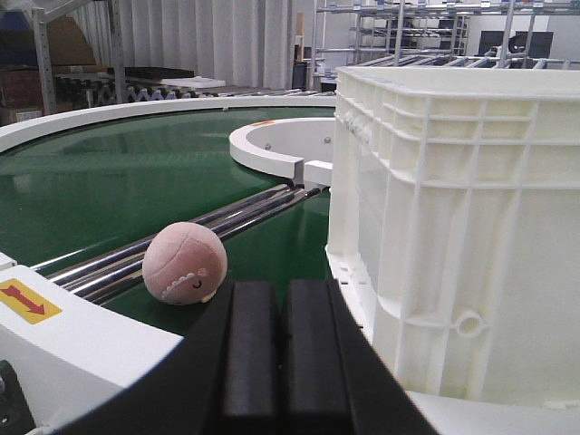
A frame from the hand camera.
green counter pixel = (108, 182)
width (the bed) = Bed not visible
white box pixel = (452, 227)
